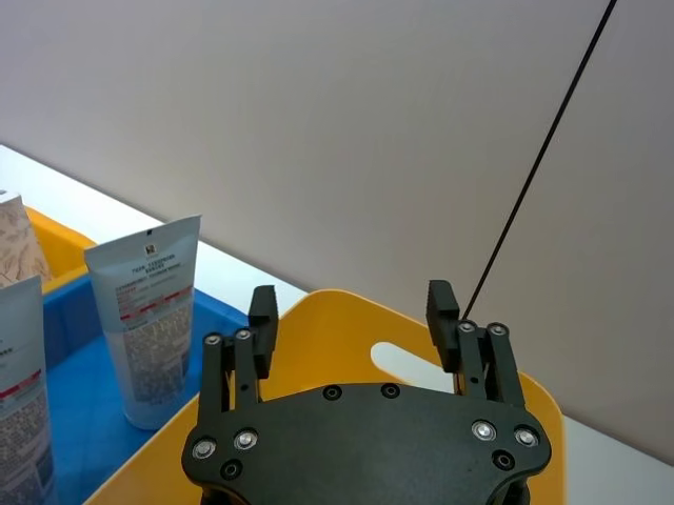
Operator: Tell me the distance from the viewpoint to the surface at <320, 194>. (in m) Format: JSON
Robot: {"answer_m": 0.439}
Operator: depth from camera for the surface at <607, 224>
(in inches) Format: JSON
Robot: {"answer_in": 13.0}
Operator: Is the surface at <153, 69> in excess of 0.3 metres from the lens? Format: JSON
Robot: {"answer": true}
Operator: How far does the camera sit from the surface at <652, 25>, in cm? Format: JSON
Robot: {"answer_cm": 26.9}
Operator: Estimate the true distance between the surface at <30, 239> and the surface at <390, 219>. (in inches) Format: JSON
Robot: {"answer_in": 13.2}
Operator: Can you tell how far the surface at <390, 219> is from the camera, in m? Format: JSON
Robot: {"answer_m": 0.418}
